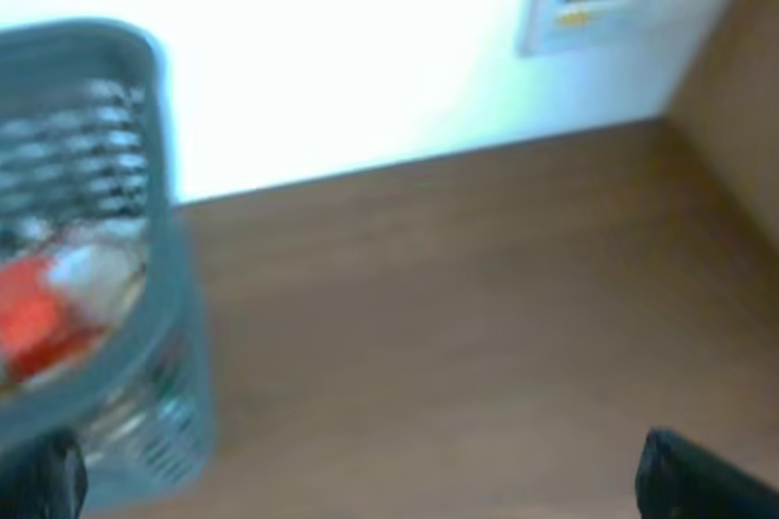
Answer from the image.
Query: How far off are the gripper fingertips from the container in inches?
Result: 17.6in
